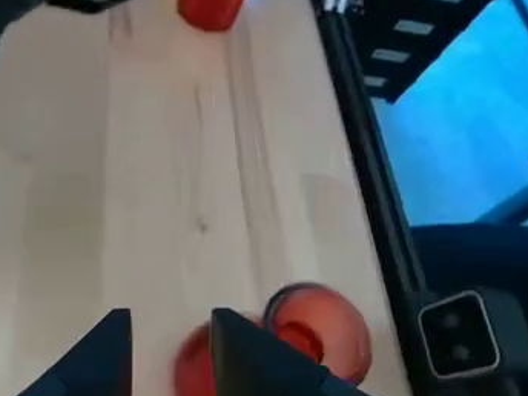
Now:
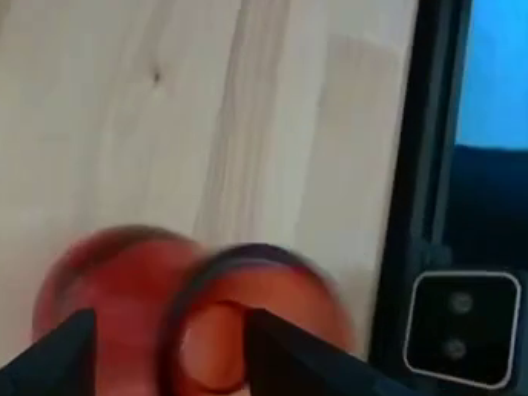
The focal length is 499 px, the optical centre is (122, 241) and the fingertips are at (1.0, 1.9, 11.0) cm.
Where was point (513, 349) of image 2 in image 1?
[493, 337]
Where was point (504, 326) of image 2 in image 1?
[482, 325]
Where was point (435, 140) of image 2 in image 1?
[397, 233]
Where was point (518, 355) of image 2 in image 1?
[497, 340]
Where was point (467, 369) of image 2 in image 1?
[474, 361]
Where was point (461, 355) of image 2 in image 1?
[466, 354]
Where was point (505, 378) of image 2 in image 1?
[497, 357]
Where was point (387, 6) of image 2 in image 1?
[330, 149]
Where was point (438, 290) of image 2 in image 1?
[434, 316]
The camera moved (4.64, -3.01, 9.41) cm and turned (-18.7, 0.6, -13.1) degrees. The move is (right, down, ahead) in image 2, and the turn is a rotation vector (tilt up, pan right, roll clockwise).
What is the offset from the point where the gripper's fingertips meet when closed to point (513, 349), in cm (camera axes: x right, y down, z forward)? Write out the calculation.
Same point in image 1: (493, 337)
Lens distortion: small
Without the rotation = (493, 337) rotated by (18.7, -0.6, 13.1) degrees = (461, 252)
Disparity in y = 252 − 349 = -97 px
Pixels from centre = 252 − 241 = 11 px
Depth = (focal length × move down − pixels from centre × move ahead) ÷ disparity = (499 × (-3.01) − 11 × 9.41) ÷ (-97) = (-1501.99 − 103.51) ÷ (-97) = -1605.5 ÷ (-97) = 16.6 cm
Right of the camera ≈ 13.2 cm
Down from the camera ≈ 3.6 cm
Offset = (right, down, depth) − fingertips = (13.2, 3.6, 16.6) − (1.0, 1.9, 11.0) = (12.2, 1.7, 5.6) cm
Between the fingers? no
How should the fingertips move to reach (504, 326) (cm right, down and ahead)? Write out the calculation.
Same point in image 1: (482, 325)
Lens distortion: small
Without the rotation = (482, 325) rotated by (18.7, -0.6, 13.1) degrees = (456, 239)
Disparity in y = 239 − 326 = -87 px
Pixels from centre = 239 − 241 = -2 px
Depth = (focal length × move down − pixels from centre × move ahead) ÷ disparity = (499 × (-3.01) − (-2) × 9.41) ÷ (-87) = (-1501.99 − (-18.82)) ÷ (-87) = -1483.17 ÷ (-87) = 17.0 cm
Right of the camera ≈ 13.2 cm
Down from the camera ≈ 2.9 cm
Offset = (right, down, depth) − fingertips = (13.2, 2.9, 17.0) − (1.0, 1.9, 11.0) = (12.2, 1.0, 6.0) cm
Between the fingers? no
